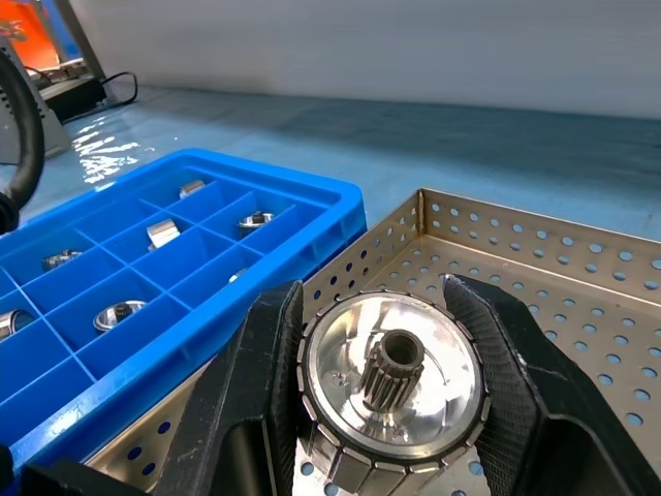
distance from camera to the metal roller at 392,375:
7.0 cm
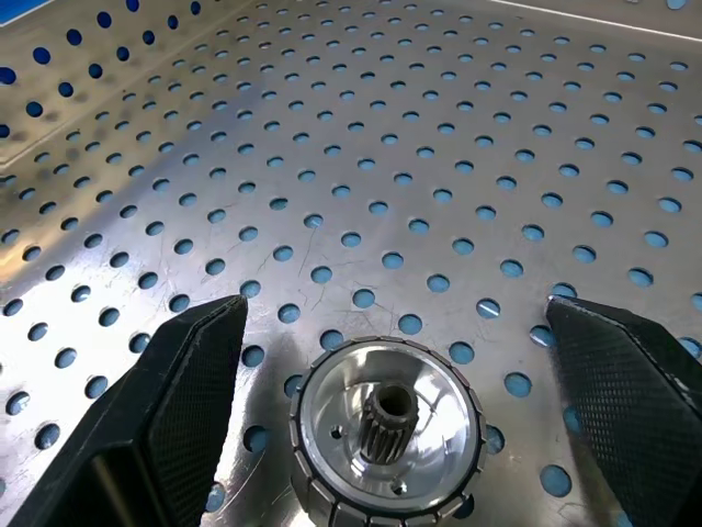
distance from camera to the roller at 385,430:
7.6 cm
